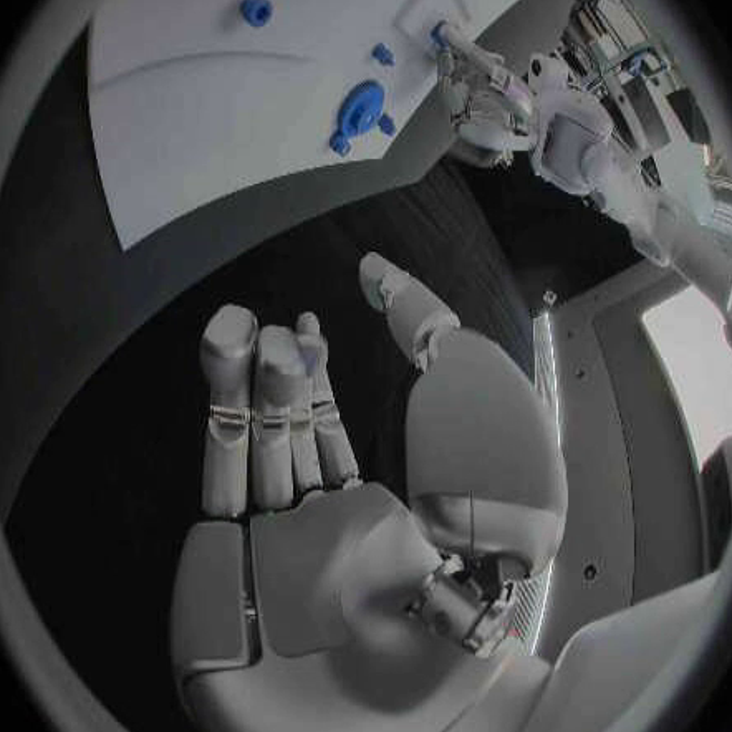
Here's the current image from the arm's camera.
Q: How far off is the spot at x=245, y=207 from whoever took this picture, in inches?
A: 8.4 in
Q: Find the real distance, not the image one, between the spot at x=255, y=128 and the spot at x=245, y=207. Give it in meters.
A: 0.103 m
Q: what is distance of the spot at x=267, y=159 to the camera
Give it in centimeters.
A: 16.6 cm
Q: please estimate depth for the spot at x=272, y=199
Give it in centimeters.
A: 24.2 cm
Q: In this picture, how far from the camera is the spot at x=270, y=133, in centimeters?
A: 14.1 cm
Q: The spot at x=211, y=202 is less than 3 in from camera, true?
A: no
